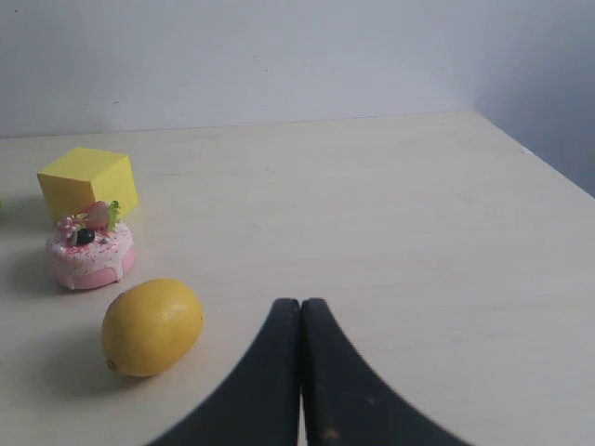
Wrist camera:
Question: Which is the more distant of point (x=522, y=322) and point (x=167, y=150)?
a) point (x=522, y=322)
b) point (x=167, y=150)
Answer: b

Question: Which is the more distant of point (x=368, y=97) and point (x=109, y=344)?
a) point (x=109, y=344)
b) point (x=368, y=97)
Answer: b

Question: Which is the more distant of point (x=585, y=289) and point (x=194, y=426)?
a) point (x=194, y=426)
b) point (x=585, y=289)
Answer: b

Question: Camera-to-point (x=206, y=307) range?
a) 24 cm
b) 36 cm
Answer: b

